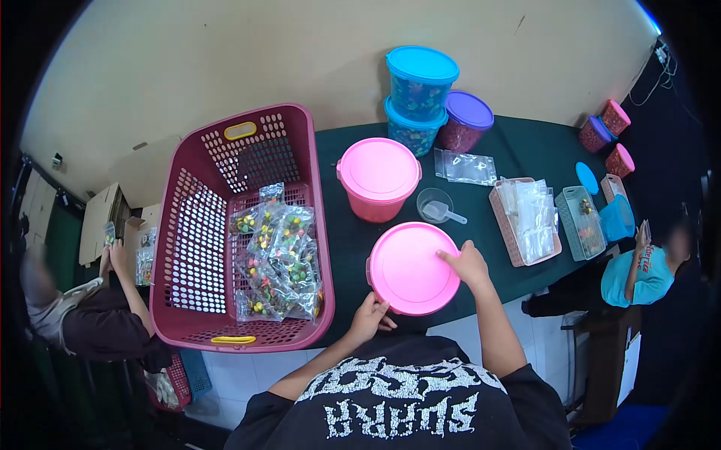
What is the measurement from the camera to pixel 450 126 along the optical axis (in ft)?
2.439

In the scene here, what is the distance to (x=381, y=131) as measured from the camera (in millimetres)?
909

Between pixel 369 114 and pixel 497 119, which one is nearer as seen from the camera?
pixel 369 114

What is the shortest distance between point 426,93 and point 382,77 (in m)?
0.272

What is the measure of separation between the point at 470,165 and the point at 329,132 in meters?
0.561

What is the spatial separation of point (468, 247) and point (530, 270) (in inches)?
16.96

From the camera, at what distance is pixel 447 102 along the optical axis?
726mm

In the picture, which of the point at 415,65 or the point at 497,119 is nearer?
the point at 415,65

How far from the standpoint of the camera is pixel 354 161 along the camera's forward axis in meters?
0.599

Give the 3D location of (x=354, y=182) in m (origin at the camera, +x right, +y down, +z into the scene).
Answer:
(-0.026, -0.118, 0.585)

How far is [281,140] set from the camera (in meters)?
0.607

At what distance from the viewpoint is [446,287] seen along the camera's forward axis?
0.478 metres

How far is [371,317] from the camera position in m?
0.451

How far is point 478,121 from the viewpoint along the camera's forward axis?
2.281ft

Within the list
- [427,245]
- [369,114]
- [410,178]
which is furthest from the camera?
[369,114]

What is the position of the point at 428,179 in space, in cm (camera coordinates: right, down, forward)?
(23.2, -17.9, 80.5)

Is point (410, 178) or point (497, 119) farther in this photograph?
point (497, 119)

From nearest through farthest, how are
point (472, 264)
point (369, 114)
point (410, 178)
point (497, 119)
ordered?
point (472, 264), point (410, 178), point (369, 114), point (497, 119)

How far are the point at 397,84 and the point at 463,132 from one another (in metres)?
0.328

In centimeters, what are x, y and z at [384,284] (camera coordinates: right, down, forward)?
(4.3, 12.1, 48.9)

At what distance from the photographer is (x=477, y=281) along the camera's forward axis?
1.308ft

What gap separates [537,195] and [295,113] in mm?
843

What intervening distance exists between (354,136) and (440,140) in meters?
0.336
